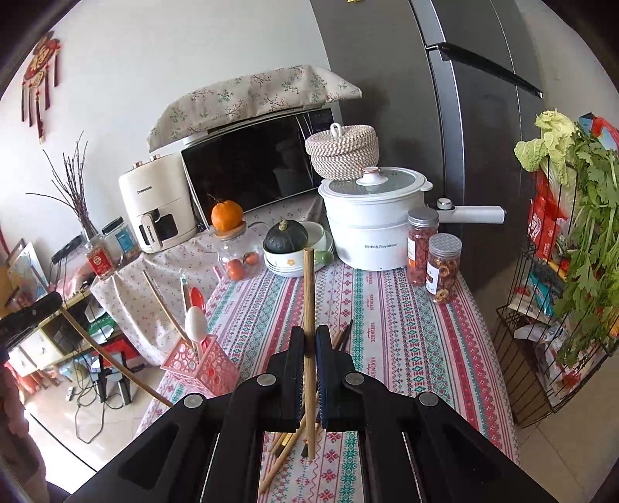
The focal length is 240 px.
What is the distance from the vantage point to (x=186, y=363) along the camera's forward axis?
1.067 ft

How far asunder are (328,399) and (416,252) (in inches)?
15.38

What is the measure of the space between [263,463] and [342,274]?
404mm

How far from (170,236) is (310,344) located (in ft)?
2.326

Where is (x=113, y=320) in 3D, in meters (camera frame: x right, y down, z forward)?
(-0.752, 0.186, 0.664)

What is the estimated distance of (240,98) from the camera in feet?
1.538

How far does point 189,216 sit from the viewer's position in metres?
0.684

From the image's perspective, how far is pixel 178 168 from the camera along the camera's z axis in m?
0.614

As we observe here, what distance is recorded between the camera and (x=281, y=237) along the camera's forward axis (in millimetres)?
523

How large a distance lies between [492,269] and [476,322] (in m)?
0.576

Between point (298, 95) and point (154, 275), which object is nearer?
point (298, 95)

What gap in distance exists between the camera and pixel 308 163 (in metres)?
0.656

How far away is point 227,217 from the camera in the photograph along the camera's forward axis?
1.732ft

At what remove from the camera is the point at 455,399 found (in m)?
0.244

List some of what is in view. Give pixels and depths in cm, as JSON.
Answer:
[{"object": "pink basket", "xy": [201, 368], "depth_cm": 27.4}]

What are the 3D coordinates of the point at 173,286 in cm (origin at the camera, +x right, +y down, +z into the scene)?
(-46.6, 4.9, 71.4)

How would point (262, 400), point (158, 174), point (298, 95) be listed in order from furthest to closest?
1. point (158, 174)
2. point (298, 95)
3. point (262, 400)

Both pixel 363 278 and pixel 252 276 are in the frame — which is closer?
pixel 363 278
